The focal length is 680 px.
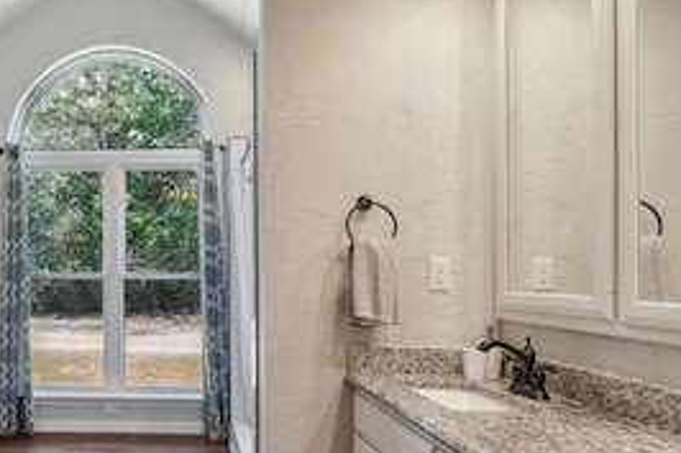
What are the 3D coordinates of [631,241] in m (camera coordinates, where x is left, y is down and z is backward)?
(-0.69, 0.06, -2.01)

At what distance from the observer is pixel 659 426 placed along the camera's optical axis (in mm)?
1816

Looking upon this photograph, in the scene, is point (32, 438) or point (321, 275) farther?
point (32, 438)

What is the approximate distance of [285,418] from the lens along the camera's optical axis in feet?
8.04

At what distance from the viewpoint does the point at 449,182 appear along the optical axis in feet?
8.79

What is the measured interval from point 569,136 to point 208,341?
3038 millimetres

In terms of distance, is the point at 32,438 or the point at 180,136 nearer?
the point at 32,438

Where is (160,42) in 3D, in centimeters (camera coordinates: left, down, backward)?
(131, -130, -494)

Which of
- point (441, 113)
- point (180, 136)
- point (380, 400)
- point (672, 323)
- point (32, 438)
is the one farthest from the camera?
point (180, 136)

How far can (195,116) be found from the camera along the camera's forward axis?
5.14 m

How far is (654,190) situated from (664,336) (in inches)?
14.0

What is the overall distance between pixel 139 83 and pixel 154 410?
95.9 inches

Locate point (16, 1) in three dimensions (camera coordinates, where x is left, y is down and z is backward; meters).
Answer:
(2.22, -1.55, -4.54)

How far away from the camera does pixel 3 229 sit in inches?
176

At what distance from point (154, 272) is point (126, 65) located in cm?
155

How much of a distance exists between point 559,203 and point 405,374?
28.7 inches

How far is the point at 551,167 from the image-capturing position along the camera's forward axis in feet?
7.80

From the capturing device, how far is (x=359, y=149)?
2612mm

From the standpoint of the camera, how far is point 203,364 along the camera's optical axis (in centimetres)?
474

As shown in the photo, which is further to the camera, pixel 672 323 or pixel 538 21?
pixel 538 21

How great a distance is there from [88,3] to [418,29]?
3085mm

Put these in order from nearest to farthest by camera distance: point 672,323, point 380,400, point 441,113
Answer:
point 672,323 → point 380,400 → point 441,113

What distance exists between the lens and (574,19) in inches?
91.6
